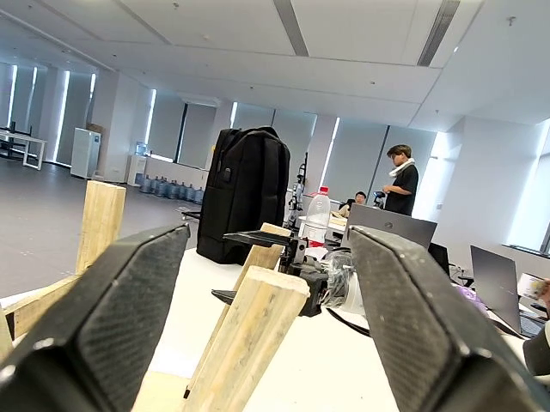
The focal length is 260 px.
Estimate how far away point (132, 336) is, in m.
0.06
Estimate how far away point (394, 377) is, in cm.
6.9
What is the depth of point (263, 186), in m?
0.78
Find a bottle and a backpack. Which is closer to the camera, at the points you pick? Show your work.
Bottle: at (318, 218), depth ≈ 91.1 cm
Backpack: at (245, 193), depth ≈ 76.1 cm
Depths: 76.1 < 91.1
Answer: backpack
